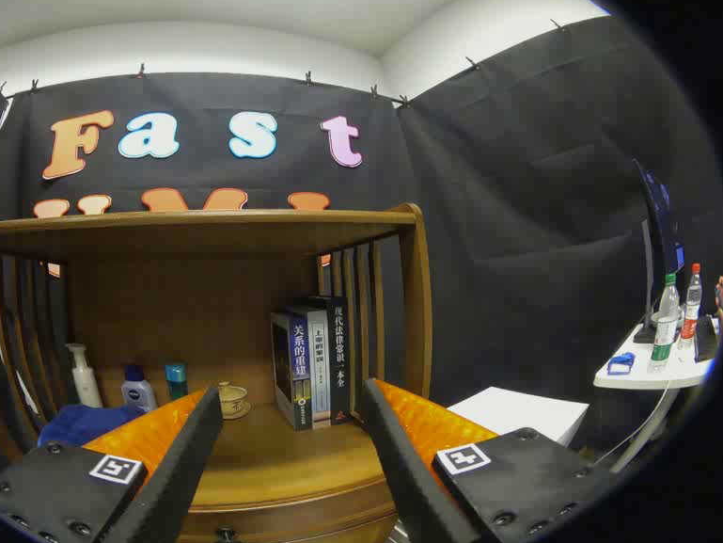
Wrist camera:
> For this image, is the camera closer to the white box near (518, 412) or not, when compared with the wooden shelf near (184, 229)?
no
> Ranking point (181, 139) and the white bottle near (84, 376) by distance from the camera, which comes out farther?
point (181, 139)
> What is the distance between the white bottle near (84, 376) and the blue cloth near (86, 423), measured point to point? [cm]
13.3
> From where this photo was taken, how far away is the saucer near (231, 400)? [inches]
18.9
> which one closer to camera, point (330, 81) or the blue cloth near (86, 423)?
blue cloth near (86, 423)
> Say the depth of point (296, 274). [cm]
65.5
